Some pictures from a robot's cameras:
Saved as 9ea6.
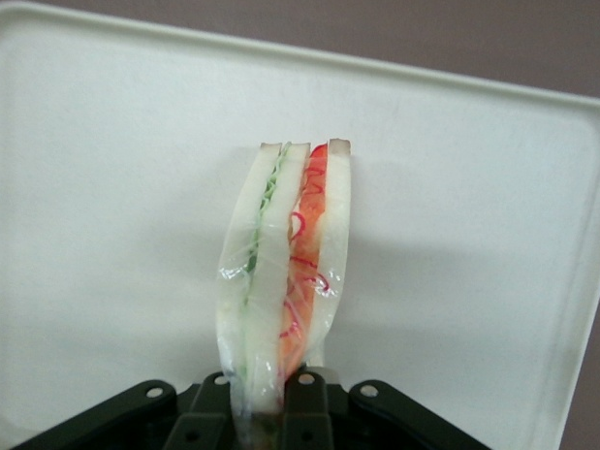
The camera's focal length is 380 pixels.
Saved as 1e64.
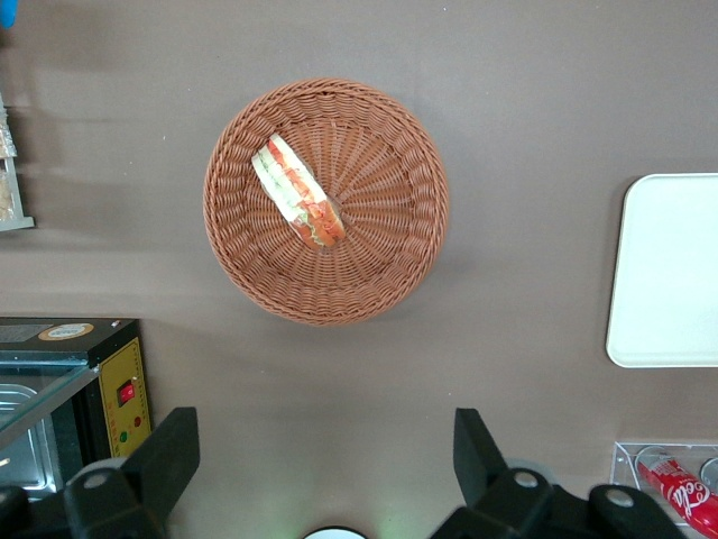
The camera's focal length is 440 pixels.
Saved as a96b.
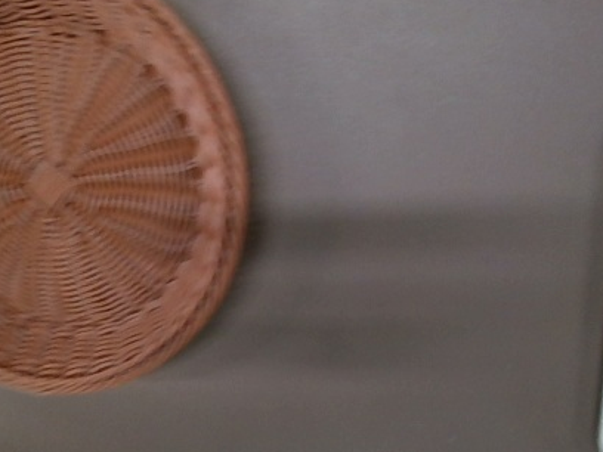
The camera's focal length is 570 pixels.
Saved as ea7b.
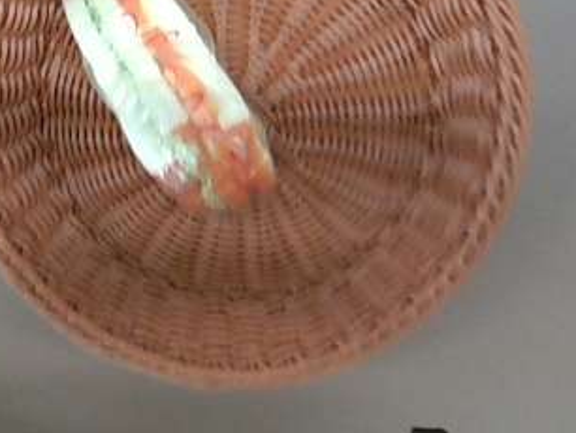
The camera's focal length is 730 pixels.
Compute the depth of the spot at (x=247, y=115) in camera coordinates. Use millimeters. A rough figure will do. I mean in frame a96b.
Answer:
The range from the camera to the spot at (x=247, y=115) is 395 mm.
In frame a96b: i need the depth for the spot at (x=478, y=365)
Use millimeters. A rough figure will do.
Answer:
Measured from the camera, the spot at (x=478, y=365) is 414 mm away.
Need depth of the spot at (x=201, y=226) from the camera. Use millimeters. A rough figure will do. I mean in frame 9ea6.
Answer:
The spot at (x=201, y=226) has a depth from the camera of 223 mm.
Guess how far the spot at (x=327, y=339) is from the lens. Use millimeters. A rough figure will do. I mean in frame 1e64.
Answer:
Relative to the camera, the spot at (x=327, y=339) sits at a depth of 619 mm.
